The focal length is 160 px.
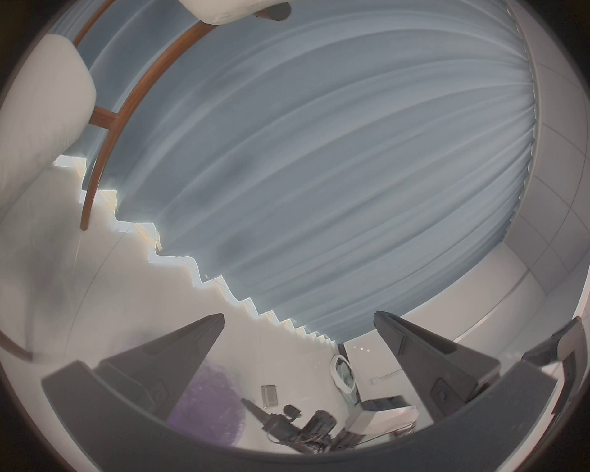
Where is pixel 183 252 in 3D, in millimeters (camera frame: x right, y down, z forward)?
(-449, 65, 570)

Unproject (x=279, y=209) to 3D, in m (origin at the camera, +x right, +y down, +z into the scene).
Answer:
(-0.053, -0.092, 0.562)

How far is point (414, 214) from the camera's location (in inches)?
23.62

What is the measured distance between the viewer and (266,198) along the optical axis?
0.515 metres

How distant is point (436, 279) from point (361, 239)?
118.2 centimetres

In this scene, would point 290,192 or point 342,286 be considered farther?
point 342,286

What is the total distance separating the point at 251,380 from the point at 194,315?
0.404m

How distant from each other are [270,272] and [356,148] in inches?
23.36

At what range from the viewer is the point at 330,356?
150.8cm

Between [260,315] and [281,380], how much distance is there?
41.2 centimetres

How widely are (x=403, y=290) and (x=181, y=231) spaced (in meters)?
1.405

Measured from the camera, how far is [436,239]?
2.487 feet

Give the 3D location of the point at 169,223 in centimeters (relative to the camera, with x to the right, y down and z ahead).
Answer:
(-44.6, -4.4, 48.5)

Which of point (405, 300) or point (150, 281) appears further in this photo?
point (405, 300)

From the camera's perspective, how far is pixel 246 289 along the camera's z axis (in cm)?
75.6

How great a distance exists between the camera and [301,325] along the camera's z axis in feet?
3.762

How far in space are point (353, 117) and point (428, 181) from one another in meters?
0.469

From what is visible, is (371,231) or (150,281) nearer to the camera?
(150,281)

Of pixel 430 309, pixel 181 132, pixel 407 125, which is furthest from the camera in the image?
pixel 430 309

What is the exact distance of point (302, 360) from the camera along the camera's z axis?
1.027 metres

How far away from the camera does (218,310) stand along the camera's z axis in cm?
67.2

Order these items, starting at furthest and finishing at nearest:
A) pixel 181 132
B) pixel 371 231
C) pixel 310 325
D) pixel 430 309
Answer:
pixel 430 309 → pixel 310 325 → pixel 371 231 → pixel 181 132

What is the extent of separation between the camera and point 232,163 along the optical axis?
1.453ft
